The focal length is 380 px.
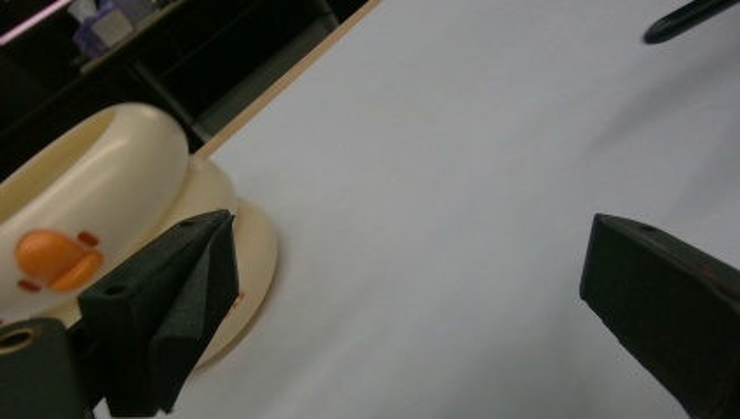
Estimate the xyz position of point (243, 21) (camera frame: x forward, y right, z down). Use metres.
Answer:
(1.519, -0.513, -0.759)

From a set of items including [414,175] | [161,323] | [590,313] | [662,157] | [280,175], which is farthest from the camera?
[280,175]

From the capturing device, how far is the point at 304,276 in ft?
0.612

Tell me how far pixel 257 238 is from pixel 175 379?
11.7 cm

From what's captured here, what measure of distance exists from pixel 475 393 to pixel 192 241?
0.309 ft

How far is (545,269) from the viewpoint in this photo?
0.133 m

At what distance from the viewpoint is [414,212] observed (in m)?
0.181

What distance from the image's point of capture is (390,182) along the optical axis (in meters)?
0.203

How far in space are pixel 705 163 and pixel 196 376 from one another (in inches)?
8.83

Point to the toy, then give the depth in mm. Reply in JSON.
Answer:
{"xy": [95, 201], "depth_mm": 126}

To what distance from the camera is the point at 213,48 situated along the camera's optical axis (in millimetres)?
1487

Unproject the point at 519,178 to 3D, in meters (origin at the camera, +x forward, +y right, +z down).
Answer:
(0.164, 0.064, -0.013)

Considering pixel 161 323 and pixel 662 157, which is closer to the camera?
pixel 161 323

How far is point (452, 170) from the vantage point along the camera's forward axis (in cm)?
18.7

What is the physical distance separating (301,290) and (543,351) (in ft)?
0.357

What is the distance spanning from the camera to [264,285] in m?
0.180

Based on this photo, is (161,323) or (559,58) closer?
(161,323)

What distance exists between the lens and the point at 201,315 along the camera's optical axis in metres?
0.077
